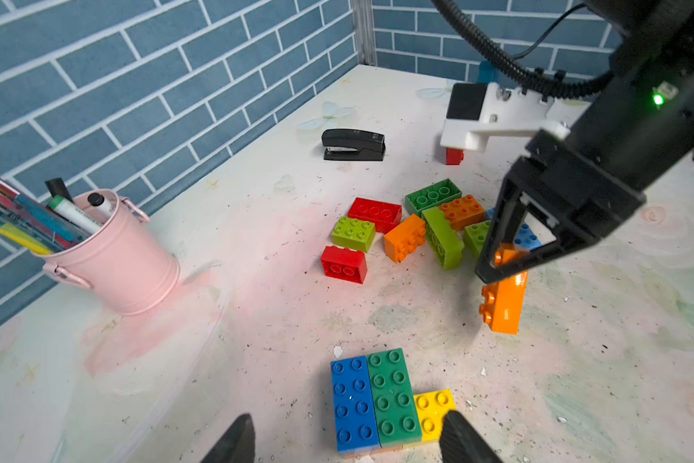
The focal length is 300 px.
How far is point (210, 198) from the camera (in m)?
0.50
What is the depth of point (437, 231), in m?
0.34
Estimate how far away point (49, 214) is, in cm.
29.8
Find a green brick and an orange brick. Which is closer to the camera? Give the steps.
Green brick: pixel (398, 420), depth ~ 22.8 cm
Orange brick: pixel (463, 212), depth ~ 36.2 cm
Comparison: 22.8 < 36.2
Closer to the camera: green brick
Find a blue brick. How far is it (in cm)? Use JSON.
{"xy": [19, 94], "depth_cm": 36.0}
